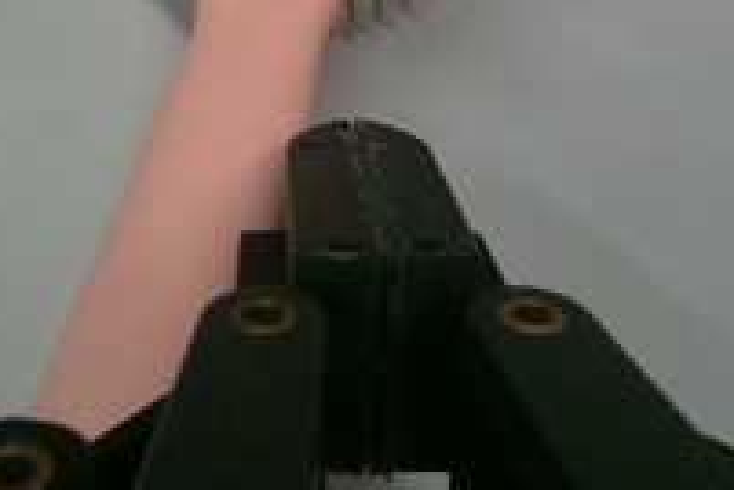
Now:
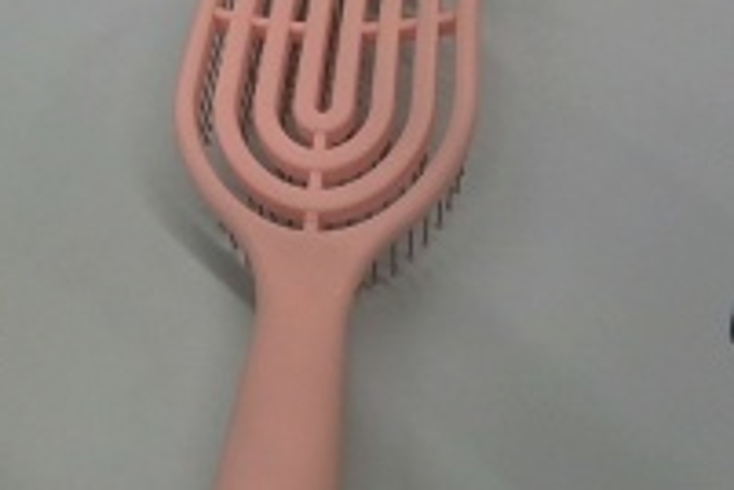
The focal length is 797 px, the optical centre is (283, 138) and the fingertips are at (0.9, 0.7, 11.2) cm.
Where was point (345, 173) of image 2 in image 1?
out of view
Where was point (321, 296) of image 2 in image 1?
[286, 3]
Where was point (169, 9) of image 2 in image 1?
out of view
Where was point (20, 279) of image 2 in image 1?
out of view
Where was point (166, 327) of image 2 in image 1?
[76, 57]
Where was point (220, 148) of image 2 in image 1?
out of view
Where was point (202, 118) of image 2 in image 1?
out of view
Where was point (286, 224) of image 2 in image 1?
out of view
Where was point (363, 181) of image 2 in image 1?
out of view
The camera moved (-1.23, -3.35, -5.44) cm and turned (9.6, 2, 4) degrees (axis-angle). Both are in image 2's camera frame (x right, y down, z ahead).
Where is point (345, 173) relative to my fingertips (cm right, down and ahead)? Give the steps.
Match in image 1: out of view, so can't triangulate
Depth by eye ~ 18.2 cm
Right of the camera = (x - centre x) * depth / focal length = (345 - 283) * 18.2 / 797 = 1.4 cm
Down from the camera = (y - centre y) * depth / focal length = (173 - 138) * 18.2 / 797 = 0.8 cm
From the fingertips = (right, down, depth) - fingertips = (1.4, 0.8, 18.2) - (0.9, 0.7, 11.2) = (0.5, 0.1, 7.0) cm
Between the fingers? no
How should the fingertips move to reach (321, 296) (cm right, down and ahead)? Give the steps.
Match in image 1: (286, 3)
Lens distortion: small
Without the rotation = (286, 3) rotated by (-9.6, -2, -4) degrees = (254, 139)
Parallax in y = 139 - 296 = -157 px
Pixels from centre = 139 - 138 = 1 px
Depth = (focal length * move down - pixels from centre * move ahead) / parallax = (797 * (-3.35) - 1 * (-5.44)) / (-157) = (-2669.95 - (-5.44)) / (-157) = -2664.51 / (-157) = 17.0 cm
Right of the camera = (x - centre x) * depth / focal length = (321 - 283) * 17.0 / 797 = 0.8 cm
Down from the camera = (y - centre y) * depth / focal length = (296 - 138) * 17.0 / 797 = 3.4 cm
From the fingertips = (right, down, depth) - fingertips = (0.8, 3.4, 17.0) - (0.9, 0.7, 11.2) = (-0.1, 2.7, 5.8) cm
Between the fingers? no
